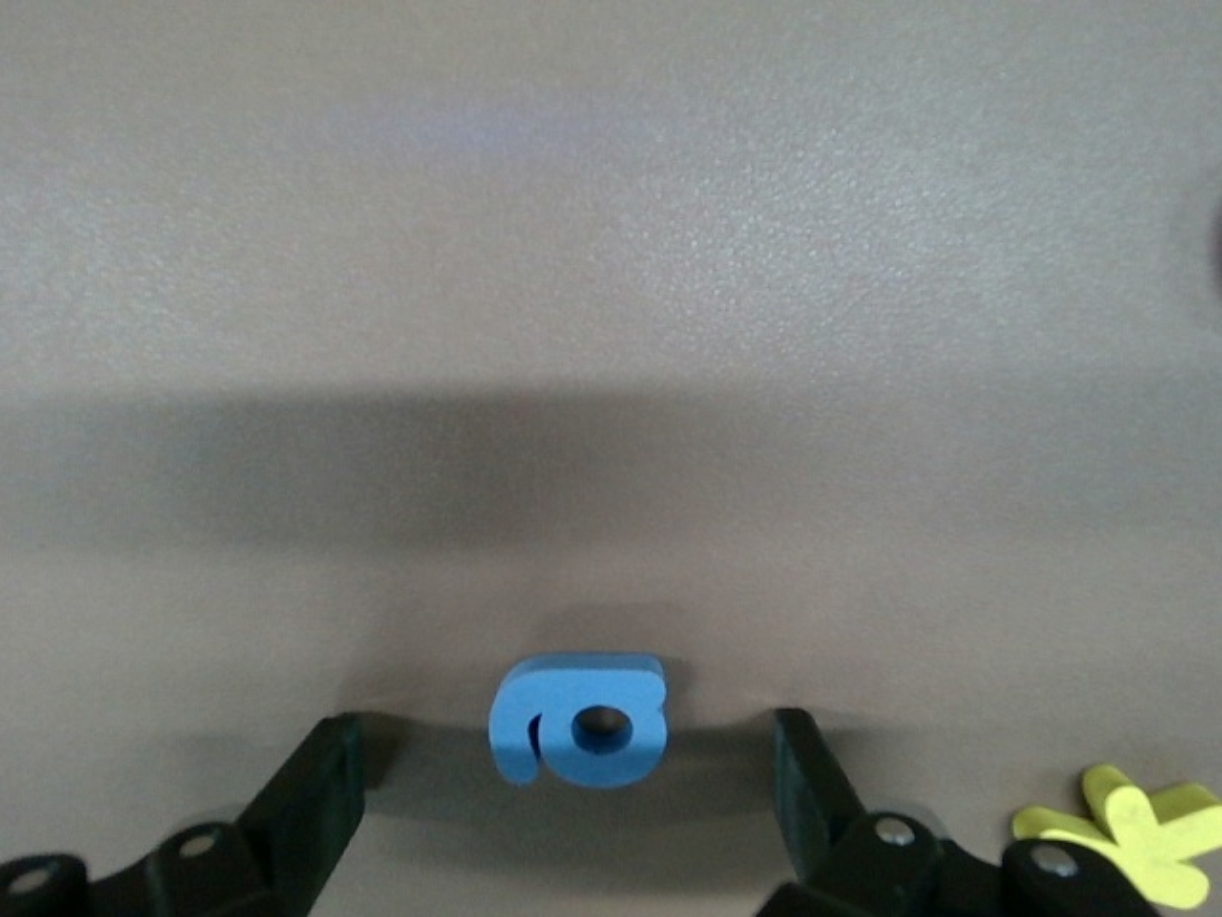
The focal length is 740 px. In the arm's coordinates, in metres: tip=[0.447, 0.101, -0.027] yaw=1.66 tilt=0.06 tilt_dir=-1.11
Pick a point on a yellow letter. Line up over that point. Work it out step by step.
Yellow letter: at (1127, 830)
Going straight down, the gripper lands at: (567, 730)
Offset right in the picture ≈ 0.103 m
Offset up in the picture ≈ -0.002 m
Picture right, in the arm's axes = (cos(yaw), sin(yaw)) = (cos(1.66), sin(1.66)) = (-0.089, 0.996)
Picture up, in the arm's axes = (-sin(yaw), cos(yaw)) = (-0.996, -0.089)
Move = offset right × picture right + offset up × picture up = 0.103 × (-0.089, 0.996) + (-0.002) × (-0.996, -0.089) = (-0.007, 0.103) m
Goal = tip + move = (0.447, 0.101) + (-0.007, 0.103) = (0.440, 0.204) m
Distance to move = √((-0.007)² + 0.103²) = 0.103 m
Lined up before moving (within 0.02 m)? 0.103 ≥ 0.02, so no
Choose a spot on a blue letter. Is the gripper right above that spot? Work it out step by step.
Blue letter: at (579, 723)
Going straight down, the gripper lands at: (567, 730)
Offset right in the picture ≈ 0.005 m
Offset up in the picture ≈ 0.016 m
Picture right, in the arm's axes = (cos(yaw), sin(yaw)) = (cos(1.66), sin(1.66)) = (-0.089, 0.996)
Picture up, in the arm's axes = (-sin(yaw), cos(yaw)) = (-0.996, -0.089)
Move = offset right × picture right + offset up × picture up = 0.005 × (-0.089, 0.996) + 0.016 × (-0.996, -0.089) = (-0.016, 0.004) m
Goal = tip + move = (0.447, 0.101) + (-0.016, 0.004) = (0.431, 0.105) m
Distance to move = √((-0.016)² + 0.004²) = 0.016 m
Lined up (within 0.02 m)? 0.016 < 0.02, so yes
